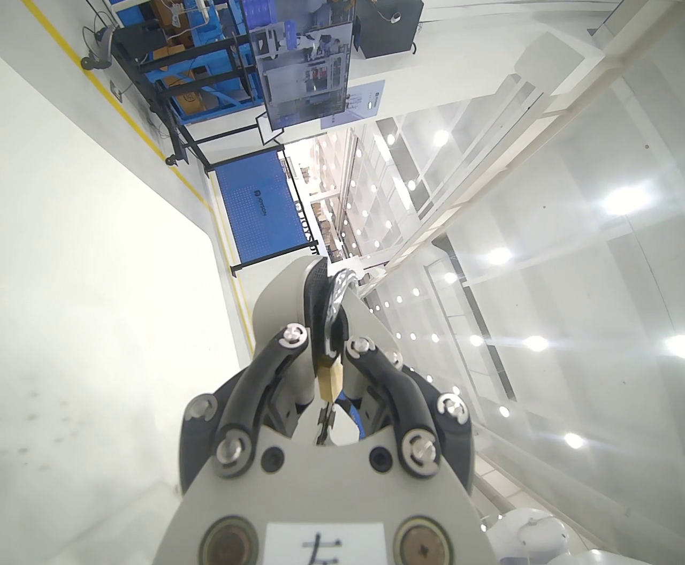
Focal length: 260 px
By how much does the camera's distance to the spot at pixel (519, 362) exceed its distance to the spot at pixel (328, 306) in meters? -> around 4.86 m
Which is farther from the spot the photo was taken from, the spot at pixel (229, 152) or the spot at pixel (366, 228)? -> the spot at pixel (366, 228)
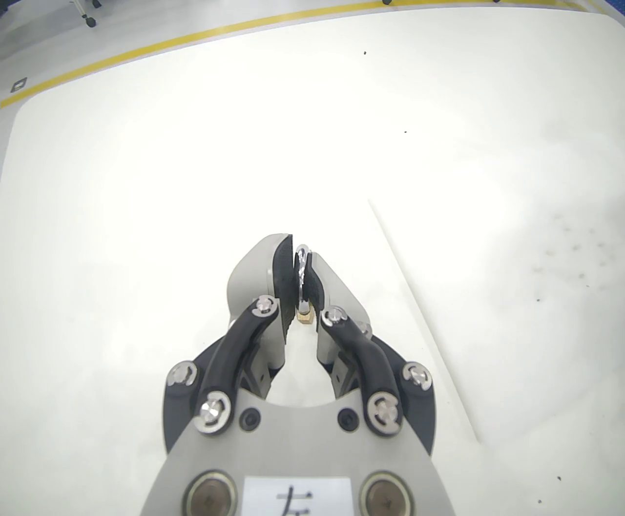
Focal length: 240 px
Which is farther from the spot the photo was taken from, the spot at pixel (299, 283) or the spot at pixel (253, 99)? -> the spot at pixel (253, 99)
